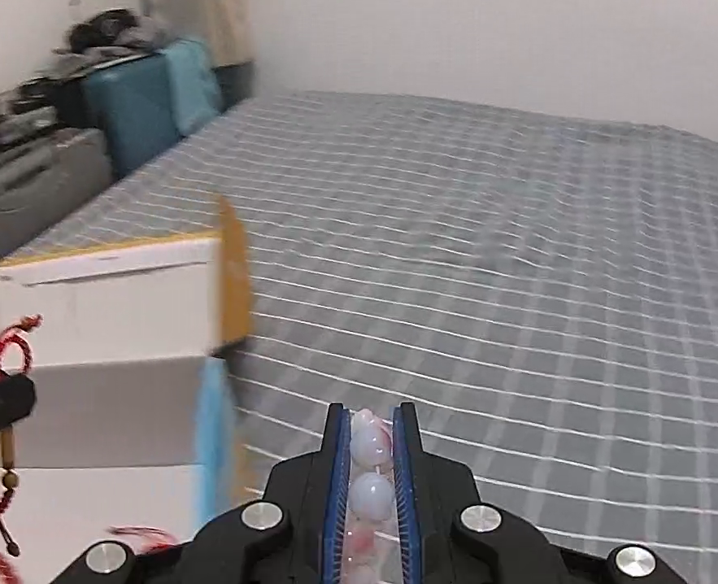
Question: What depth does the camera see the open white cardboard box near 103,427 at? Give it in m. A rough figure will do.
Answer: 0.35m

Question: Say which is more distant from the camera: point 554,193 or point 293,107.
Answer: point 293,107

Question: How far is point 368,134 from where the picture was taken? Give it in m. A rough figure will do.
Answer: 1.05m

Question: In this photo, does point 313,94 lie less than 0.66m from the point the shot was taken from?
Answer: nope

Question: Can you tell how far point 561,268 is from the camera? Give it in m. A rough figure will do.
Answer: 0.64m

